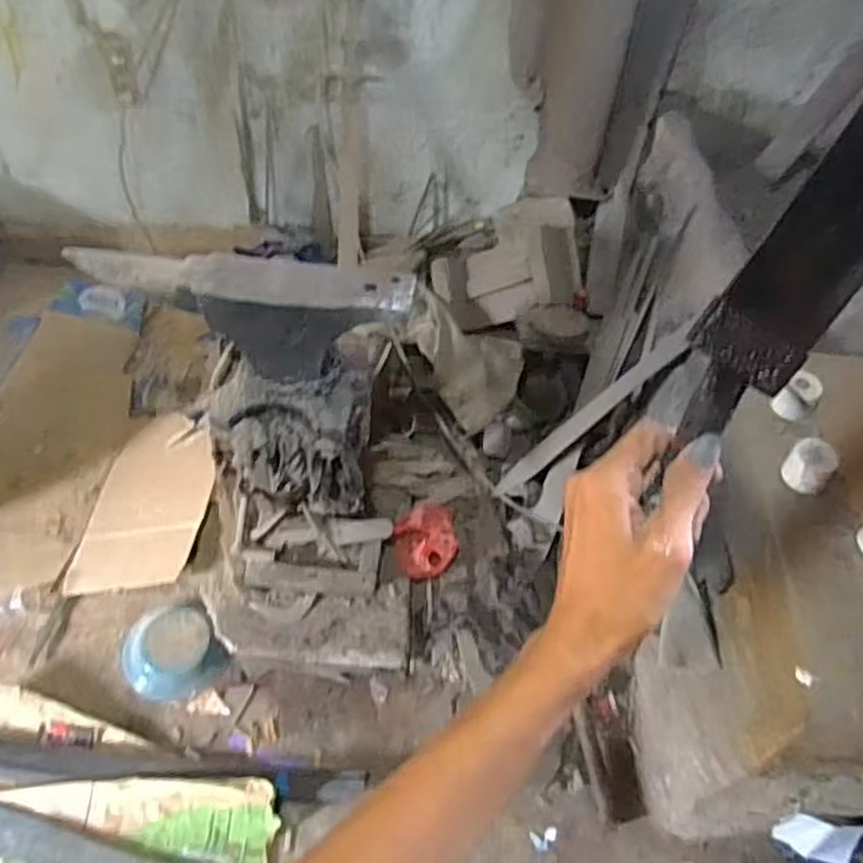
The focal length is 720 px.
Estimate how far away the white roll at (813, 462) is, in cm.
107.6
